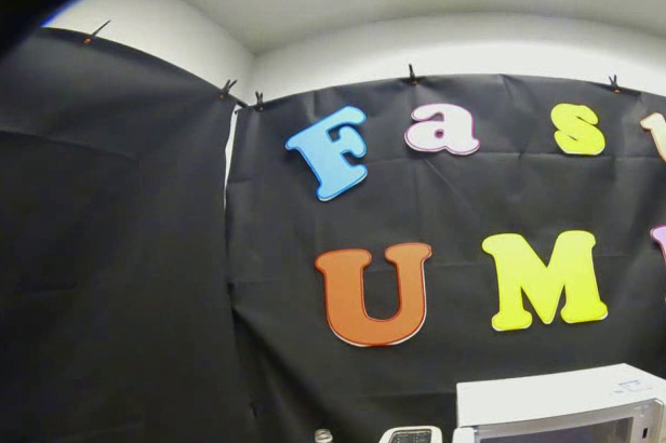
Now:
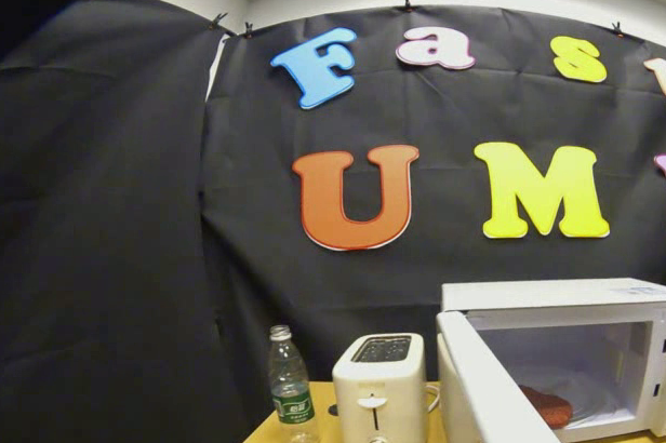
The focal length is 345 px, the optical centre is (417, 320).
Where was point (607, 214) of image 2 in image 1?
[605, 296]
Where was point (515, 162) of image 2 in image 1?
[519, 254]
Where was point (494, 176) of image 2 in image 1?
[501, 270]
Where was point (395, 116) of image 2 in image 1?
[407, 208]
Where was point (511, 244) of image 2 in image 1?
[518, 334]
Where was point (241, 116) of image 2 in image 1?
[262, 206]
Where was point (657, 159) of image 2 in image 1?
[653, 232]
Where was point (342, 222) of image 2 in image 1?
[364, 319]
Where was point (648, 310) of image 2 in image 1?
[629, 409]
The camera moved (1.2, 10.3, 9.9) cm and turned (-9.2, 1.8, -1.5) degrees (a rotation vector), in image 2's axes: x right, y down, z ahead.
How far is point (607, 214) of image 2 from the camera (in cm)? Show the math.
Same point in image 1: (605, 296)
Lens distortion: too large to triangulate
Estimated depth ≈ 76.6 cm
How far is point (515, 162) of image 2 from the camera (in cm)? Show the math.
Same point in image 1: (519, 254)
Lens distortion: too large to triangulate
Estimated depth ≈ 74.3 cm
